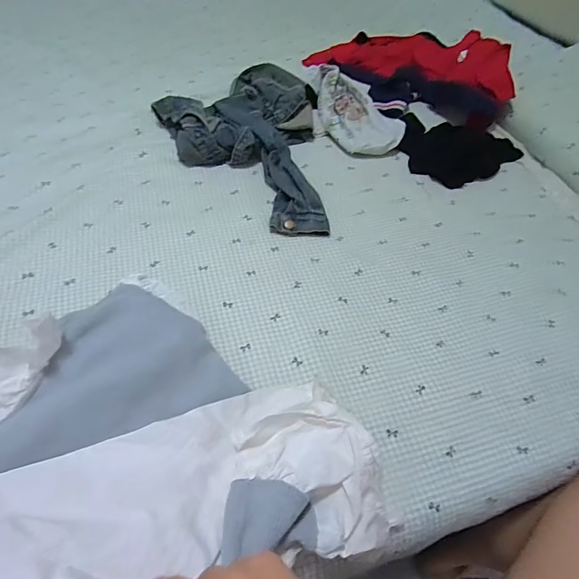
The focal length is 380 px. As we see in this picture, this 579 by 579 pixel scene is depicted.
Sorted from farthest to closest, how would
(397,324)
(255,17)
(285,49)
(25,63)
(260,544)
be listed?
(255,17)
(285,49)
(25,63)
(397,324)
(260,544)

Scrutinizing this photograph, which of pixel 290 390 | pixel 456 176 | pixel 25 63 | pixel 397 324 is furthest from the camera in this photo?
pixel 25 63

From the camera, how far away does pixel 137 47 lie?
1037mm

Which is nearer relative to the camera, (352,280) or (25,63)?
(352,280)

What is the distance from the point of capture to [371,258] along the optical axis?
0.654 meters

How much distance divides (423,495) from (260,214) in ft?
1.619

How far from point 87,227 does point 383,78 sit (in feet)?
2.747

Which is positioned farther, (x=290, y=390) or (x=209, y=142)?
(x=209, y=142)

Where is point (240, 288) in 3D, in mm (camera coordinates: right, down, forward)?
(-75, -2, 586)

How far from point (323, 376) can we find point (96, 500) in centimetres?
28.2

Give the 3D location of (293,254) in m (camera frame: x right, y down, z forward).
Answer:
(0.007, -0.057, 0.637)

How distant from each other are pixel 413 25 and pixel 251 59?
60.3 centimetres

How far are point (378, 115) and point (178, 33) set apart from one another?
0.697 m

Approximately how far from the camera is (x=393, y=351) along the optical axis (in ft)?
1.776

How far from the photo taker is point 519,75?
91.7 cm

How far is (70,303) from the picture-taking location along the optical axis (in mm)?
547

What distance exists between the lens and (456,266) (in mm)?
647

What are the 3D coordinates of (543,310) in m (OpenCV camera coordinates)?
(0.399, 0.032, 0.602)

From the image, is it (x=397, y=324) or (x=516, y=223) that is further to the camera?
(x=516, y=223)

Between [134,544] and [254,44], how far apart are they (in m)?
1.249

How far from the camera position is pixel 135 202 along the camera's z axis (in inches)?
27.04

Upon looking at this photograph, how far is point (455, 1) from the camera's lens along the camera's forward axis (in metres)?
1.329

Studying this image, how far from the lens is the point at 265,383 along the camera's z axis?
494mm
